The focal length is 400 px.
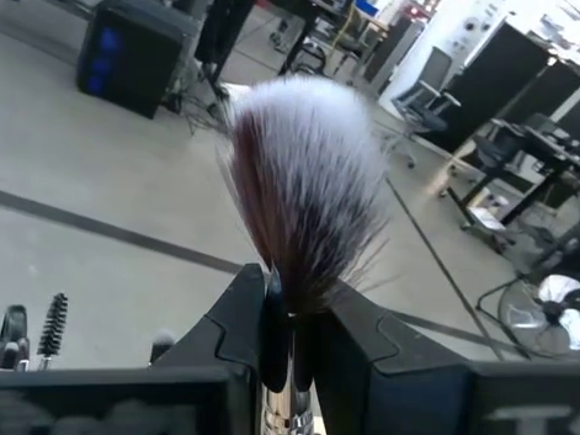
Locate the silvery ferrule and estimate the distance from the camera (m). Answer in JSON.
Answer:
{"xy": [287, 420], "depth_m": 0.086}

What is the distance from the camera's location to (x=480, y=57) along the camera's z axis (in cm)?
446.8

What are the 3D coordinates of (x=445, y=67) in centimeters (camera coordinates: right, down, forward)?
(156.5, -152.9, 422.1)

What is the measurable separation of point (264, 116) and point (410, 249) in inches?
114.93

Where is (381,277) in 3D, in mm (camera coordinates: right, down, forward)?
(515, 346, 2363)

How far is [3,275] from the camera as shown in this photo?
1.150 m

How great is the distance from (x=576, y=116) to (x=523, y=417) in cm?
393.7

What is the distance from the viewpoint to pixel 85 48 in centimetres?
206.6

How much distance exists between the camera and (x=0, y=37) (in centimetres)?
212.3

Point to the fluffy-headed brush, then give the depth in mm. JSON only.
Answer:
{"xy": [304, 182], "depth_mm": 76}

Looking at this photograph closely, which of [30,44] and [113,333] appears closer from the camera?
[113,333]

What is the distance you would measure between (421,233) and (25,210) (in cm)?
268.2

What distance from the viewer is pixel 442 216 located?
373.0 cm

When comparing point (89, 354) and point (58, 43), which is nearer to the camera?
point (89, 354)

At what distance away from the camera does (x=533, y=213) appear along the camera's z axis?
4.261 m

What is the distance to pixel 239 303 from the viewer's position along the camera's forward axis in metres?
0.079

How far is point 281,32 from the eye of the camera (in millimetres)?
5013

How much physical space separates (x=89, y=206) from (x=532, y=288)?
259.8 cm

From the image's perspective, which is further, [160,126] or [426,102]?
[426,102]
